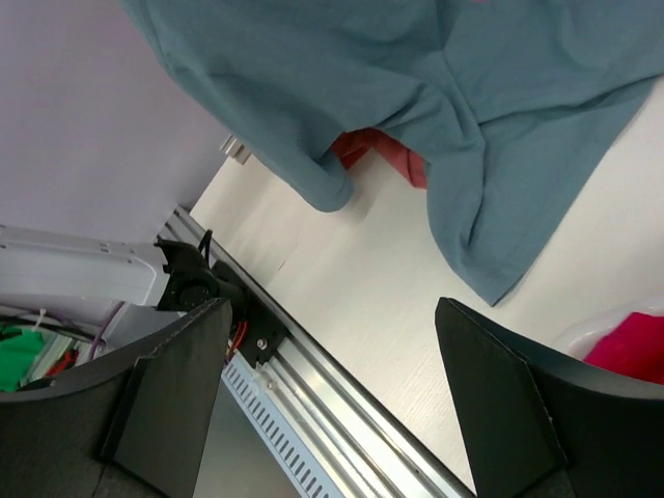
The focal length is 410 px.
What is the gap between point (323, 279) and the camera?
0.53 meters

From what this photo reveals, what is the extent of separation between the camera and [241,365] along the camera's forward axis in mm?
548

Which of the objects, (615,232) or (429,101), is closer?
(615,232)

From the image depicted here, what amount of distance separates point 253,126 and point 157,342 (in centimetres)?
38.5

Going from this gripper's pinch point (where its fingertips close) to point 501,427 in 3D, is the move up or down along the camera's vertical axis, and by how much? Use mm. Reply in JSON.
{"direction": "down", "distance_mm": 21}

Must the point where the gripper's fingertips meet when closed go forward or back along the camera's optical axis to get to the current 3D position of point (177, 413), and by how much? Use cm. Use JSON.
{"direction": "back", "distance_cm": 4.8}

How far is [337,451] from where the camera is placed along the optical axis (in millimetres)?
428

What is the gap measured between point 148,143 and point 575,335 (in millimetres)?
696

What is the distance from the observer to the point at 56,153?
0.63 meters

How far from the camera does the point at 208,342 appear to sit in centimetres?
12.5

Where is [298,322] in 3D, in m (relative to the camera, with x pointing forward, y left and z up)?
(0.530, 0.049, -0.089)

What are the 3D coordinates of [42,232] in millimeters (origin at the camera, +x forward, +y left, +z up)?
(399, 292, 21)

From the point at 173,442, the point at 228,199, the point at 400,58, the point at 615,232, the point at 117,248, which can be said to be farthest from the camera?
the point at 228,199

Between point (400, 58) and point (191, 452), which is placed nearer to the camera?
point (191, 452)

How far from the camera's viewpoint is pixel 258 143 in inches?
17.97

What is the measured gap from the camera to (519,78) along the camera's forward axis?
461 millimetres

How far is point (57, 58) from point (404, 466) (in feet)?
2.27

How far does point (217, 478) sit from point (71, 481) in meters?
0.51

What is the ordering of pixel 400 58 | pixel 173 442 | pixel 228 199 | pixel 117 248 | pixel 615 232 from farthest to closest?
pixel 228 199
pixel 400 58
pixel 117 248
pixel 615 232
pixel 173 442

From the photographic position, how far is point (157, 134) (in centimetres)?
70.3

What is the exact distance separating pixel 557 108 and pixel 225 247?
50.5cm

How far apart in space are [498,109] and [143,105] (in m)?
0.55

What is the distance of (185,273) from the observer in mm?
471

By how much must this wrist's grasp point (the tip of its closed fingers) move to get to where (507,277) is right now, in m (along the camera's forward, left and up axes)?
(0.247, -0.170, -0.004)

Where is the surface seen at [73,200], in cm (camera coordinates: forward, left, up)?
(67.4, 44.1, 8.9)

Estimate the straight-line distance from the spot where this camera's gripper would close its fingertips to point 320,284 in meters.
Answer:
0.38

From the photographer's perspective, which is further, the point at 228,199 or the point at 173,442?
the point at 228,199
